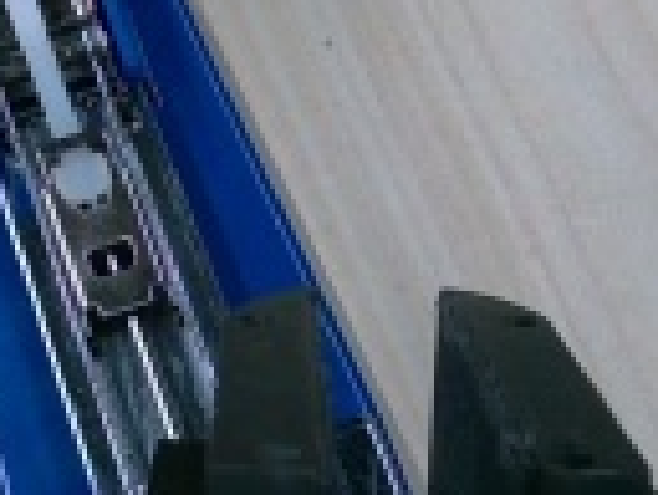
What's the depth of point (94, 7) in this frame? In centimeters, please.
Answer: Close to 15.7 cm.
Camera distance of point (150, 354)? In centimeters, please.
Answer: Maybe 14.8 cm.
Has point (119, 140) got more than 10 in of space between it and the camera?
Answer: No
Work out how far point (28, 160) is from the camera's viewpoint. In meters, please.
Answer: The camera is 0.152 m from point (28, 160).
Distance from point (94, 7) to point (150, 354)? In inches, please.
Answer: About 2.0 in.
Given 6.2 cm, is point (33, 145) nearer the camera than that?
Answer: No
